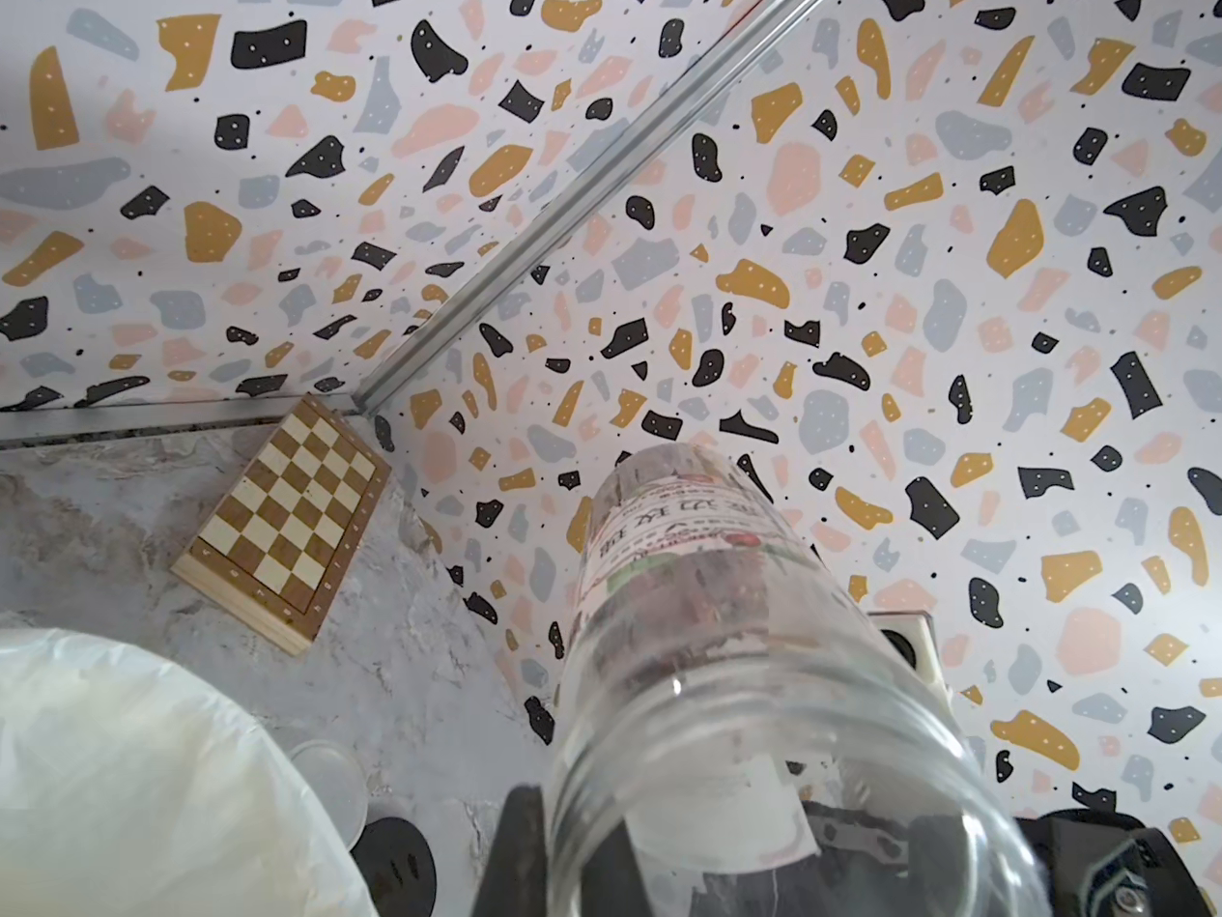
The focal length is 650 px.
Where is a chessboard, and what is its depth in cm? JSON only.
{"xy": [265, 559], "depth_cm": 54.1}
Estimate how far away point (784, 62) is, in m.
0.622
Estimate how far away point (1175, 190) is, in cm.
54.2
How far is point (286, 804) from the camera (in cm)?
18.0
